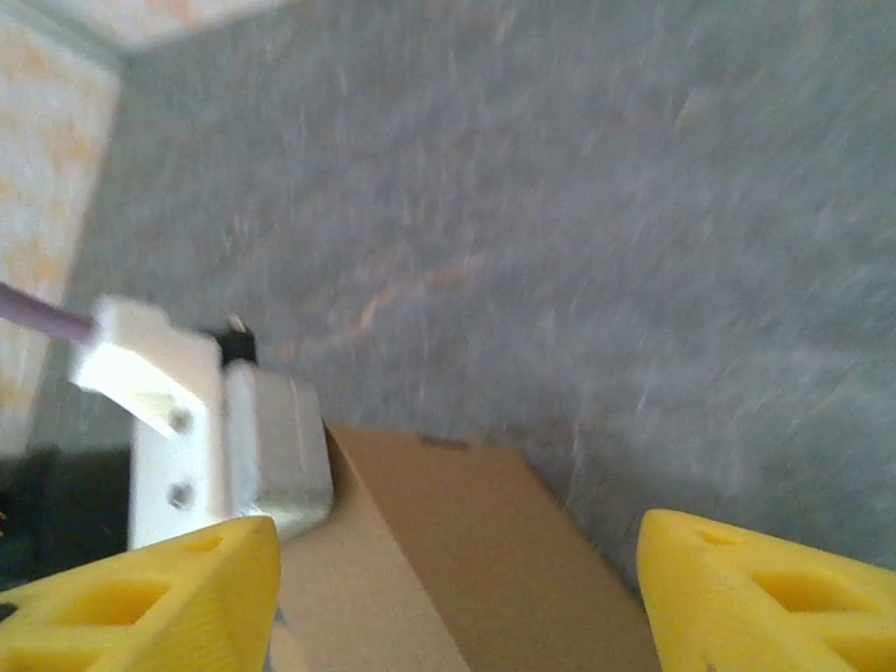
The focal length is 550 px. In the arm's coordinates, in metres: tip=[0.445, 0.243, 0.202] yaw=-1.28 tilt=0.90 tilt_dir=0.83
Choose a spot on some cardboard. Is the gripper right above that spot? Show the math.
Cardboard: at (445, 563)
Where the gripper would land: (677, 507)
Gap right in the image ~ -0.035 m
Gap up in the image ~ -0.012 m
Image right, in the arm's axes = (cos(yaw), sin(yaw)) = (cos(-1.28), sin(-1.28)) = (0.287, -0.958)
Image up, in the arm's axes = (-sin(yaw), cos(yaw)) = (0.958, 0.287)
Move = gap right * image right + gap up * image up = -0.035 * (0.287, -0.958) + (-0.012) * (0.958, 0.287) = (-0.022, 0.030) m
Target = tip + move = (0.445, 0.243) + (-0.022, 0.030) = (0.423, 0.273) m
Length of the move = sqrt((-0.022)**2 + 0.030**2) = 0.037 m
Lined up (within 0.02 m)? 0.037 >= 0.02, so no
